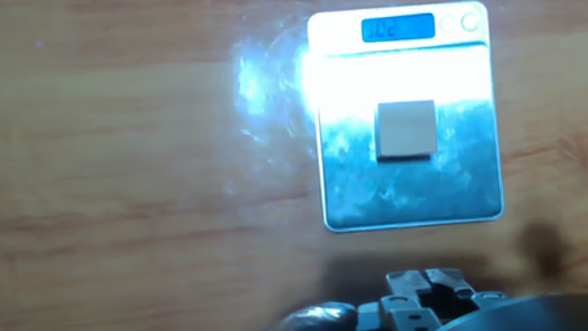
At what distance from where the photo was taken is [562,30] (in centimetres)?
35.0

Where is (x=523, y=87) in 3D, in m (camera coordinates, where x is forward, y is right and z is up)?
(0.350, 0.138, 0.047)

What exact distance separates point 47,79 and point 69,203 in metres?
0.08

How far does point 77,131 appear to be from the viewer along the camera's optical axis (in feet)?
1.19

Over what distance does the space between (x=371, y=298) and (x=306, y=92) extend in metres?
0.13

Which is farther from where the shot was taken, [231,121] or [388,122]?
[231,121]

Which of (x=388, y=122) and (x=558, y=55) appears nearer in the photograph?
(x=388, y=122)

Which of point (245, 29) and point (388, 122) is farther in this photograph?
point (245, 29)

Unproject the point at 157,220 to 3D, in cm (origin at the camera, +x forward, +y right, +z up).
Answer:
(36.1, -8.2, -3.3)

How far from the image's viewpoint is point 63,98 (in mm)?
364

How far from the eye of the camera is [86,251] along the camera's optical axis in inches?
14.31

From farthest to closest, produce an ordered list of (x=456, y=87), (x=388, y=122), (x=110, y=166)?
(x=110, y=166)
(x=456, y=87)
(x=388, y=122)

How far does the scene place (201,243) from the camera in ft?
1.18

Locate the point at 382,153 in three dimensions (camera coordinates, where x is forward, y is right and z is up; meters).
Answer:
(0.315, 0.047, 0.006)

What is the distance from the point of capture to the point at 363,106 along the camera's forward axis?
0.34 meters

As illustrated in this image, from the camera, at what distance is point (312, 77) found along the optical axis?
1.161 feet

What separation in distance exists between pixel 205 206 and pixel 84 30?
0.13m

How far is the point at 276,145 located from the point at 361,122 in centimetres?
5.4

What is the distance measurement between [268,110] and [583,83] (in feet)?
0.62

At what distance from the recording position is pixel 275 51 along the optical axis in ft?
1.17

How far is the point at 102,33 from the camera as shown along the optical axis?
0.36 meters

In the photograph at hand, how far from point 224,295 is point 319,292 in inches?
2.25

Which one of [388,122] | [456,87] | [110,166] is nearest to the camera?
[388,122]
